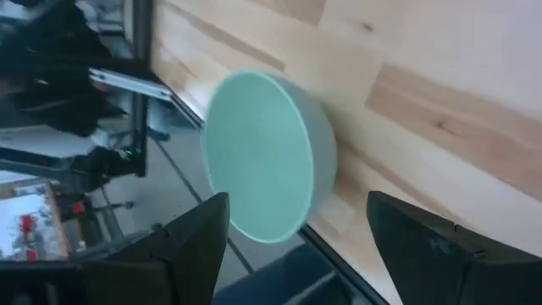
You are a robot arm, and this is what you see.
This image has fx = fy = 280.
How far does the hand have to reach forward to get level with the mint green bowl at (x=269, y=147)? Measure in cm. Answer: 17.8
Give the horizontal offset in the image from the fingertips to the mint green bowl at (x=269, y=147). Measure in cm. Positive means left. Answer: 1.2
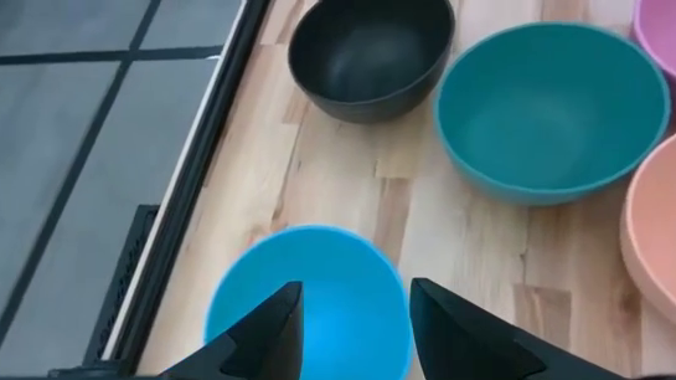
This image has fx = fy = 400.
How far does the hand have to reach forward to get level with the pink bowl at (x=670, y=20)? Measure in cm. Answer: 27.5
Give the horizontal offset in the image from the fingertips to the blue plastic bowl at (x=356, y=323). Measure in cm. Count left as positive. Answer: -2.1
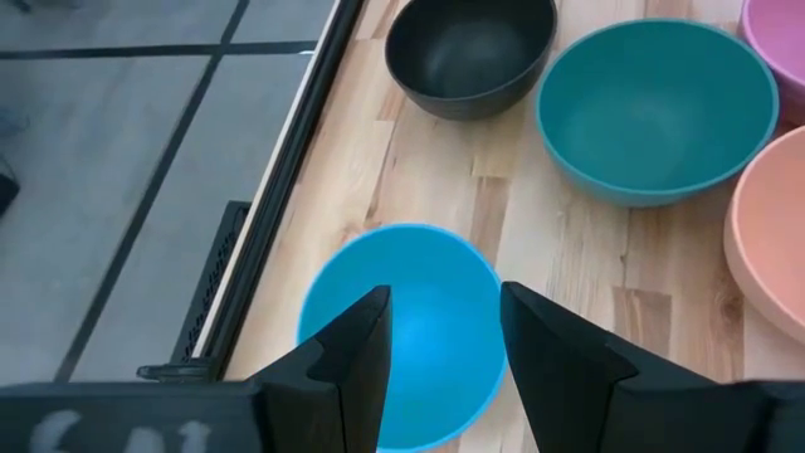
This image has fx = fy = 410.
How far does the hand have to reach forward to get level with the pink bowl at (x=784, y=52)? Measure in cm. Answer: 26.5
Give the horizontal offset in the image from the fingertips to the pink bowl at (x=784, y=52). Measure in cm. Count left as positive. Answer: -29.8
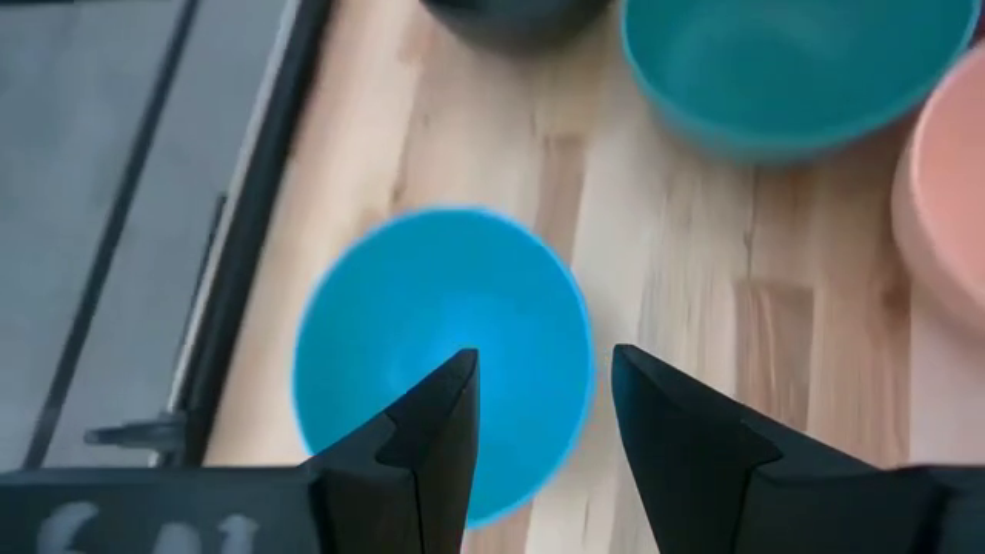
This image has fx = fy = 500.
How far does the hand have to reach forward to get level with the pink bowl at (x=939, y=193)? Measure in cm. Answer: 16.1
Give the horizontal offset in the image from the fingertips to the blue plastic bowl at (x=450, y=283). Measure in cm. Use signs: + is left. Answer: 3.8
